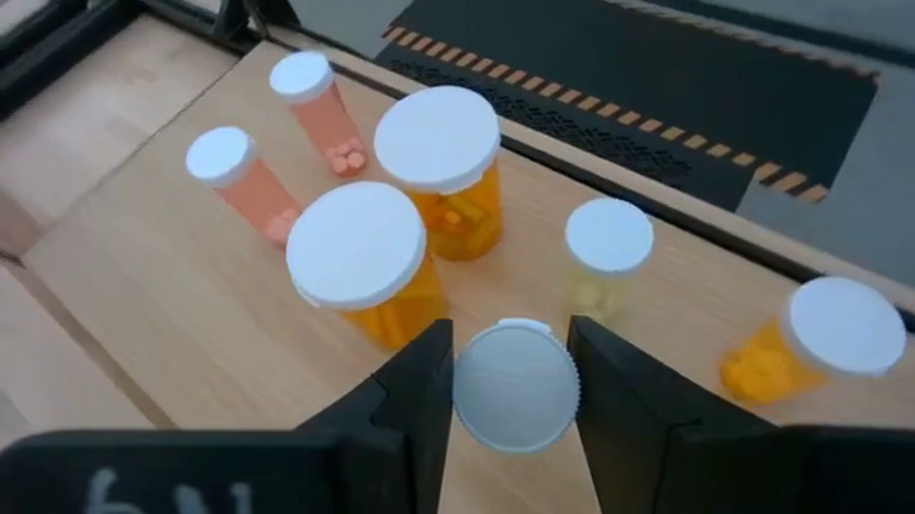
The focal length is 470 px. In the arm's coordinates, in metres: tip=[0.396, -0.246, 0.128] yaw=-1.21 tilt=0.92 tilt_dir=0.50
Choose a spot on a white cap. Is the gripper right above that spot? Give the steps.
White cap: pixel (516, 373)
Where the gripper would land: (508, 337)
Offset right in the image ≈ 0.003 m
Offset up in the image ≈ -0.013 m
Image right, in the arm's axes = (cos(yaw), sin(yaw)) = (cos(-1.21), sin(-1.21)) = (0.353, -0.936)
Image up, in the arm's axes = (-sin(yaw), cos(yaw)) = (0.936, 0.353)
Move = offset right · image right + offset up · image up = 0.003 · (0.353, -0.936) + (-0.013) · (0.936, 0.353) = (-0.011, -0.007) m
Goal = tip + move = (0.396, -0.246) + (-0.011, -0.007) = (0.385, -0.253) m
Distance to move = √((-0.011)² + (-0.007)²) = 0.013 m
Lined up (within 0.02 m)? 0.013 < 0.02, so yes
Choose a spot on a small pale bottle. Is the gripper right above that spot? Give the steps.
Small pale bottle: pixel (303, 84)
Where the gripper would land: (508, 337)
Offset right in the image ≈ -0.081 m
Offset up in the image ≈ 0.122 m
Image right, in the arm's axes = (cos(yaw), sin(yaw)) = (cos(-1.21), sin(-1.21)) = (0.353, -0.936)
Image up, in the arm's axes = (-sin(yaw), cos(yaw)) = (0.936, 0.353)
Move = offset right · image right + offset up · image up = -0.081 · (0.353, -0.936) + 0.122 · (0.936, 0.353) = (0.086, 0.119) m
Goal = tip + move = (0.396, -0.246) + (0.086, 0.119) = (0.482, -0.127) m
Distance to move = √(0.086² + 0.119²) = 0.147 m
Lined up (within 0.02 m)? 0.147 ≥ 0.02, so no
